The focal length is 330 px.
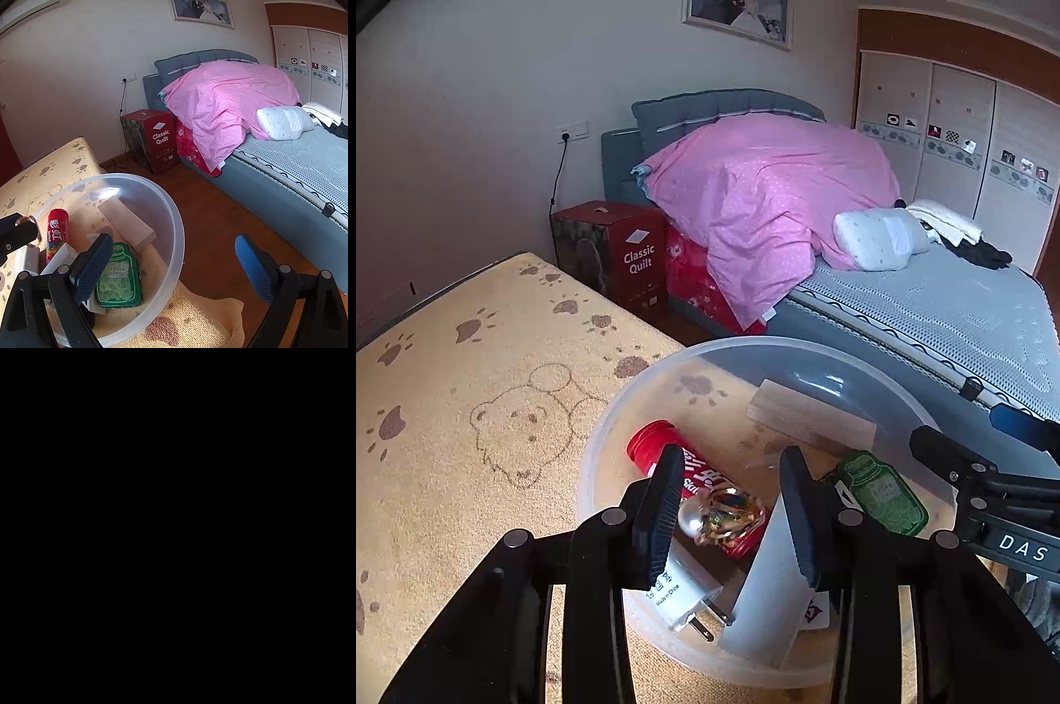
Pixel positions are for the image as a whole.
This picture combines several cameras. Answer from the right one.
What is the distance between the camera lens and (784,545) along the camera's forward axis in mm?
128

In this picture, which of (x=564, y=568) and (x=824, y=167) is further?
(x=824, y=167)

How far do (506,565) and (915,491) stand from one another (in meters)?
0.229

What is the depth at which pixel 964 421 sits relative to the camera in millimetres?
756

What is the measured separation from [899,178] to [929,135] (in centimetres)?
62.0

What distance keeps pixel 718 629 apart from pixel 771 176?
1121 mm

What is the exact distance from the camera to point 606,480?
167 millimetres

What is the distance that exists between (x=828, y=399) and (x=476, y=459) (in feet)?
0.877

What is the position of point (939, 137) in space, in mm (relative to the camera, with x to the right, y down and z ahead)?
(2177, -2140, 2141)

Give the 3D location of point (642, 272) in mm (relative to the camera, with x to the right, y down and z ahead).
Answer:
(-273, -333, 1348)

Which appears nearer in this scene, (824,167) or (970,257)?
(824,167)

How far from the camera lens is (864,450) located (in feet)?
0.636

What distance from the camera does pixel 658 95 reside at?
57.34 inches

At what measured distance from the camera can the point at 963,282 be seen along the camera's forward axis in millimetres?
1131

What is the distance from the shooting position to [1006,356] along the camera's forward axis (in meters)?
0.748

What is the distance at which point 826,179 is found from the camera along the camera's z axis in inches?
42.32

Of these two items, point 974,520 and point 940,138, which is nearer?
point 974,520

